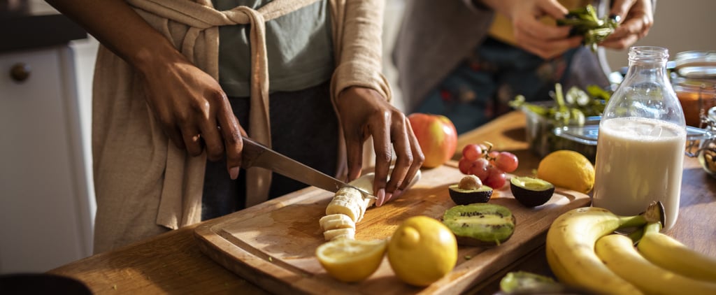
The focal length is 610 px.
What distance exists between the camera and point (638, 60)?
3.30 ft

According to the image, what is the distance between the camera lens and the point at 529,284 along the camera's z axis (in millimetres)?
746

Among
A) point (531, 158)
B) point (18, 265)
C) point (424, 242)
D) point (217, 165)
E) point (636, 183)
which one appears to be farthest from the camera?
point (18, 265)

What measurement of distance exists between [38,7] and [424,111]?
4.46 feet

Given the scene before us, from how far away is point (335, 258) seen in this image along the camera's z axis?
82cm

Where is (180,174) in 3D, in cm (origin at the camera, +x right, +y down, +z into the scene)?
(-34, 5, 117)

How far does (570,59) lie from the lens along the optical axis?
2006 millimetres

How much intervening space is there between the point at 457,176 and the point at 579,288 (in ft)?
2.43

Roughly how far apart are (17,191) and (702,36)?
336cm

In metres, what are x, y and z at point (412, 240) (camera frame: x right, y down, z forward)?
(0.07, 0.12, 0.77)

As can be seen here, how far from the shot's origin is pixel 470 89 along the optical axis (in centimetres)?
213

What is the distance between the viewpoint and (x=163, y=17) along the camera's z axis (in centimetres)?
113

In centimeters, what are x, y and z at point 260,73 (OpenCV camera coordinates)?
(-19, -15, 120)

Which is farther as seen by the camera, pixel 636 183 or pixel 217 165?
pixel 217 165

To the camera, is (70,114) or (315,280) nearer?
(315,280)

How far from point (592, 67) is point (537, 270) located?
1244mm

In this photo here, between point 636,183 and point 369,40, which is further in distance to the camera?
point 369,40

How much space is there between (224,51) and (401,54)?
120 cm

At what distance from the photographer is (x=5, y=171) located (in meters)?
1.88

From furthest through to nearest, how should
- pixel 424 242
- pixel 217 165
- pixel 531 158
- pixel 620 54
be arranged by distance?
pixel 620 54, pixel 531 158, pixel 217 165, pixel 424 242

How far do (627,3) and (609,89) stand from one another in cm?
35

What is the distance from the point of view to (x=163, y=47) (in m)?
1.08

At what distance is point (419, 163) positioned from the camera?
1.17 meters
